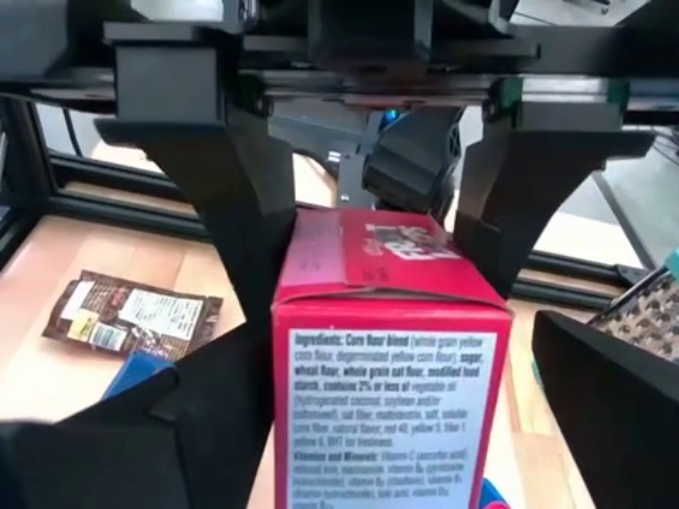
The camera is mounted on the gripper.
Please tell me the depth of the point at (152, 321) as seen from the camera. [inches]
16.2 inches from the camera.
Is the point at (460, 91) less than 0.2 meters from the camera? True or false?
true
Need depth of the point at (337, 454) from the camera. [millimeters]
It's roughly 89 millimeters from the lens.
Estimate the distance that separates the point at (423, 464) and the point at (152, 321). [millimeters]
I get 369 millimeters.
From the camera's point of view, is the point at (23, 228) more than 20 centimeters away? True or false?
true
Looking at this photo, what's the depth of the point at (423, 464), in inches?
Roughly 3.5 inches.
